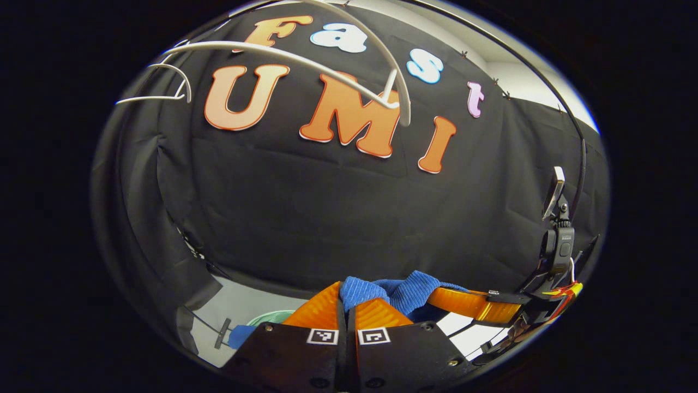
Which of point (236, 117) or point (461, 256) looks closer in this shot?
point (236, 117)

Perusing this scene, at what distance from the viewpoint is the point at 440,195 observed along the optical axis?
0.775 metres

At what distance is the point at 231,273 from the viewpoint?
780 mm

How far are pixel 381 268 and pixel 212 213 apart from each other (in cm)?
93.9

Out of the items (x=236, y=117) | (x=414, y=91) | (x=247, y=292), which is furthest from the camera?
(x=247, y=292)

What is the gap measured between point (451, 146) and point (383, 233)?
1.893ft

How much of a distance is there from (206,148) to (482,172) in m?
1.338

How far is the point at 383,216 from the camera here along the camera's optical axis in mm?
759

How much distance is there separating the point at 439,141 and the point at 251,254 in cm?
107.8

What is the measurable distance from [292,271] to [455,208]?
3.090 feet

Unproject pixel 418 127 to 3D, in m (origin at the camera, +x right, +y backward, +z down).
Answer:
(0.284, -0.618, -0.323)

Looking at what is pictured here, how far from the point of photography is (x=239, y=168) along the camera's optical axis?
1.817ft

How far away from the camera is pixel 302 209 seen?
2.245ft

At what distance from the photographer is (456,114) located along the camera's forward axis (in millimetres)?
615

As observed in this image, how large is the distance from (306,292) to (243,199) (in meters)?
0.754

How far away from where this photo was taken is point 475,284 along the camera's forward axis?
882 mm

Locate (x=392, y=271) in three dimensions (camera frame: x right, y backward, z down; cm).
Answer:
(26.1, -92.5, 49.1)

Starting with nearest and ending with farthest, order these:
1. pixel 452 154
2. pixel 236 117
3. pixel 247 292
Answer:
pixel 236 117
pixel 452 154
pixel 247 292

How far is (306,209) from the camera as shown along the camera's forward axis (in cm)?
68.6

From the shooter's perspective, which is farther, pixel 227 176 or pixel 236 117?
pixel 227 176

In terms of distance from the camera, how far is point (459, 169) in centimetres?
73.4

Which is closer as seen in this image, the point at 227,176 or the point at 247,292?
the point at 227,176

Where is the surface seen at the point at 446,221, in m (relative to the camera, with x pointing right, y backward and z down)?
(0.518, -0.810, 0.141)
